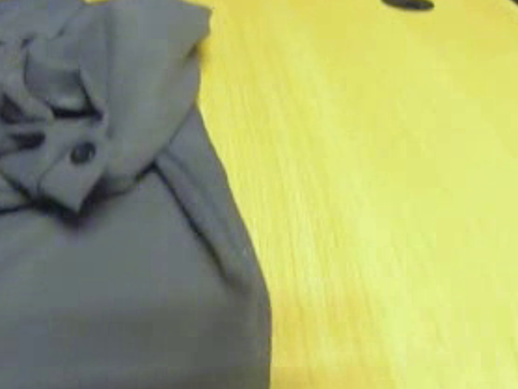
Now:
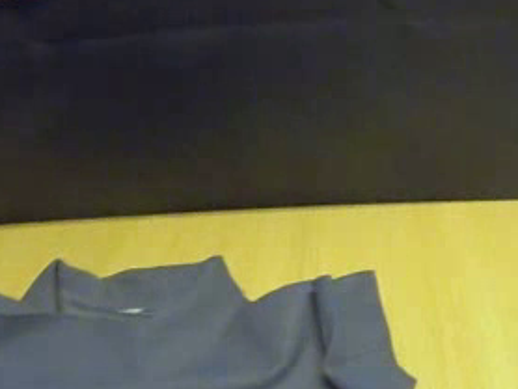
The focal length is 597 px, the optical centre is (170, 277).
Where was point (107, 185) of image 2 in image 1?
out of view
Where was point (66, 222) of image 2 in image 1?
out of view
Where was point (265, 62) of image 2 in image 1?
out of view
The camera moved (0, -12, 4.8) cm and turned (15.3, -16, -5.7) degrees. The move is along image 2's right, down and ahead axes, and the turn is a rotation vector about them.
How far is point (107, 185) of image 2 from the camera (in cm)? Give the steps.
Same point in image 1: out of view, so can't triangulate
Depth by eye ≈ 64.3 cm
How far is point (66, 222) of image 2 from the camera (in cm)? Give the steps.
Same point in image 1: out of view, so can't triangulate
Depth by eye ≈ 69.9 cm
